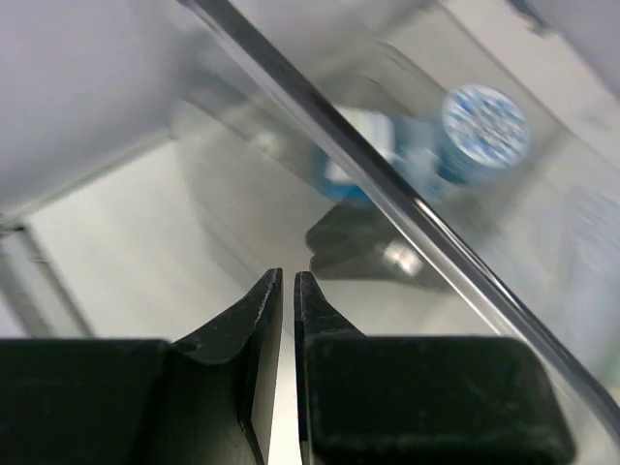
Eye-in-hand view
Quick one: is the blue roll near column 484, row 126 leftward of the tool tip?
No.
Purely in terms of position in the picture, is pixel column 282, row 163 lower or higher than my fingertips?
Higher.
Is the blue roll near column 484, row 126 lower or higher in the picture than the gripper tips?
Higher.
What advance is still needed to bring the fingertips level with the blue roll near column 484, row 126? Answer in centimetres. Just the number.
13
